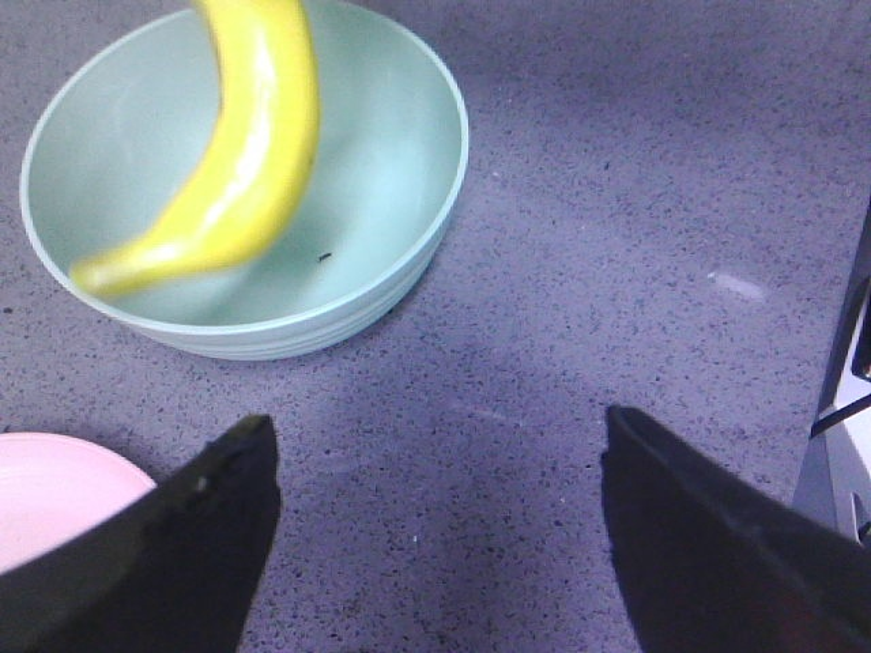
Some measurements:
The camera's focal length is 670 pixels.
- i need the depth for the bowl located at (119, 139)
Report lengths in millimetres.
- Approx. 340 millimetres.
- What is the distance that the fingertips are from the banana? Report lengths in millimetres.
- Approx. 163 millimetres.
- If you want to line up with the bowl located at (119, 139), is it a left or a right move?
- Left.
